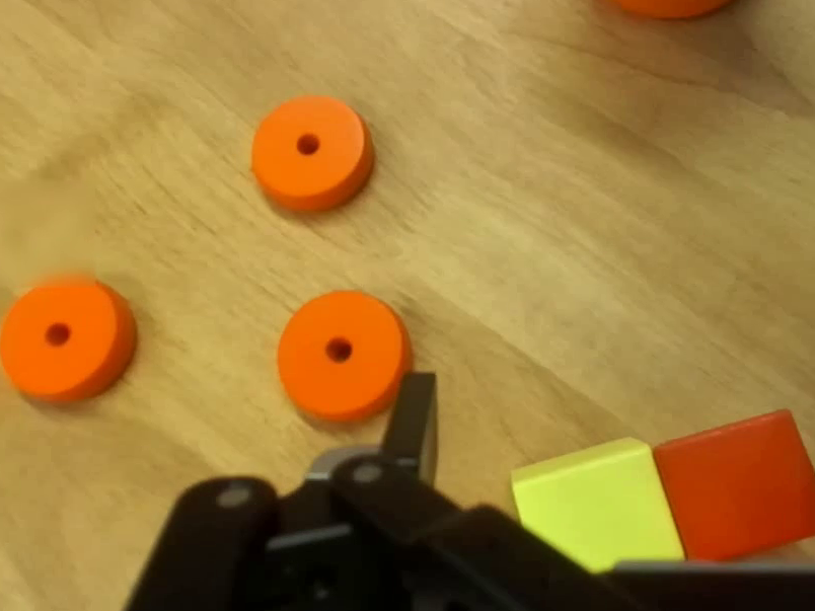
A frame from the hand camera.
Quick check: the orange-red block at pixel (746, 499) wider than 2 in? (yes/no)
no
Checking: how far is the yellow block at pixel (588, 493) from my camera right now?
Depth: 7 in.
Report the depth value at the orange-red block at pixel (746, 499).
Maybe 7 in.
